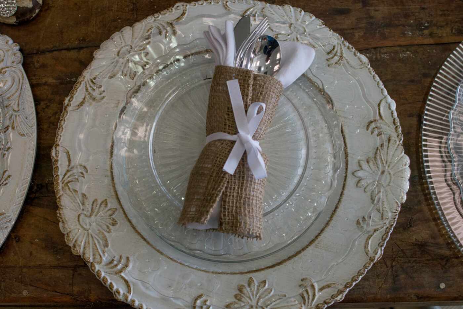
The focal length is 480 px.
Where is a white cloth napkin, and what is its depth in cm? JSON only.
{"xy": [284, 74], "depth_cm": 43.7}
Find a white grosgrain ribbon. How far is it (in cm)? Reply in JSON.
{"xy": [243, 134], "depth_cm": 40.0}
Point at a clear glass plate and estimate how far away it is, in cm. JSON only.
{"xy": [182, 138], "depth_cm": 45.4}
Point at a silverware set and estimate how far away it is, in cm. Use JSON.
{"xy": [256, 47], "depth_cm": 44.0}
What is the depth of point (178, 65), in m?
0.47
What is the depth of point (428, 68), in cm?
49.2
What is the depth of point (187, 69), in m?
0.47
